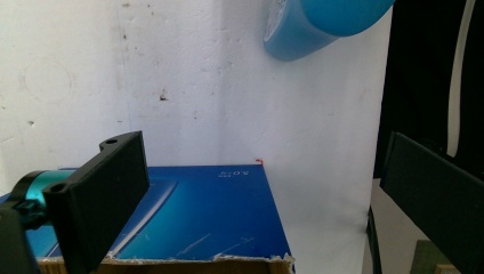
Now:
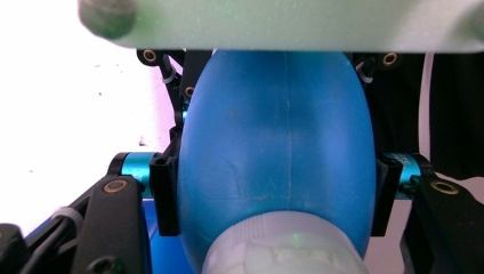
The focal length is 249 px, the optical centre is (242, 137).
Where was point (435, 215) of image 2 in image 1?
on the gripper
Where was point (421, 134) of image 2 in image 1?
[451, 120]
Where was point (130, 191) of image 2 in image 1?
on the gripper
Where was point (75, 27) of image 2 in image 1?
out of view
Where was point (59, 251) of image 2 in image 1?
out of view
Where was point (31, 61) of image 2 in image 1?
out of view
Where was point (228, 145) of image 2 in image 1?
out of view
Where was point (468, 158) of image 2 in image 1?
out of view
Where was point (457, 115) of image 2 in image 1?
out of view
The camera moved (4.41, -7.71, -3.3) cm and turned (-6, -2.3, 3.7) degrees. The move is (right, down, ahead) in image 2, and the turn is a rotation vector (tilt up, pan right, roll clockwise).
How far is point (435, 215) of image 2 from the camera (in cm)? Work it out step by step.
In image 1: it moves with the camera, so can't triangulate
Depth ≈ 6.2 cm
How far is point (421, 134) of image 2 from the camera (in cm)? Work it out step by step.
In image 1: (451, 120)
Lens distortion: small
With the camera's turn undone = (451, 120) rotated by (6, 2.3, -3.7) degrees = (470, 78)
Disparity in y = 78 - 134 = -56 px
Pixels from centre = 78 - 137 = -59 px
Depth = (focal length * move down - pixels from centre * move ahead) / disparity = (249 * (-7.71) - (-59) * (-3.3)) / (-56) = (-1919.79 - 194.7) / (-56) = -2114.49 / (-56) = 37.8 cm
